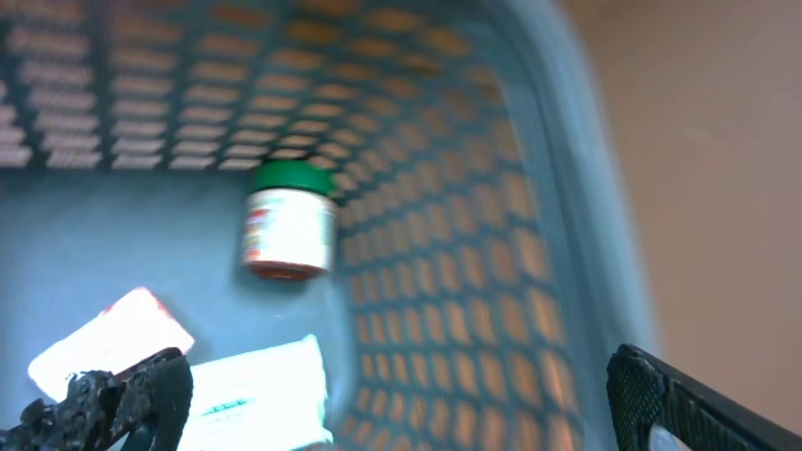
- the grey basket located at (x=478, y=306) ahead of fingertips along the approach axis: 14.1 cm
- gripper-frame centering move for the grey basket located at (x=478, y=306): 4.9 cm right; 8.8 cm down
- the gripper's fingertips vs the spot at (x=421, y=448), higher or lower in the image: higher
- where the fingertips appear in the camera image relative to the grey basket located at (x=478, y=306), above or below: below
